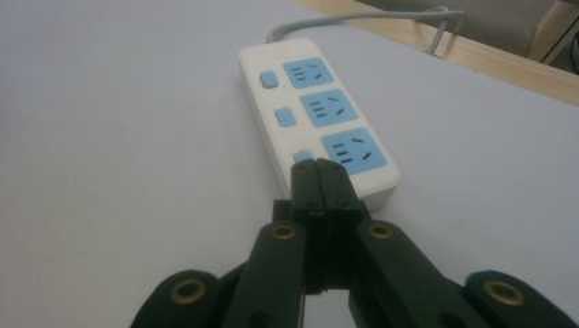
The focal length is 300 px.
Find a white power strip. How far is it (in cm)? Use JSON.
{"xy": [314, 126], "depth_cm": 20.4}
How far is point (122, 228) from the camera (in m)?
0.188
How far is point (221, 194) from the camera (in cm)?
20.5
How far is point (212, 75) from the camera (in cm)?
27.8
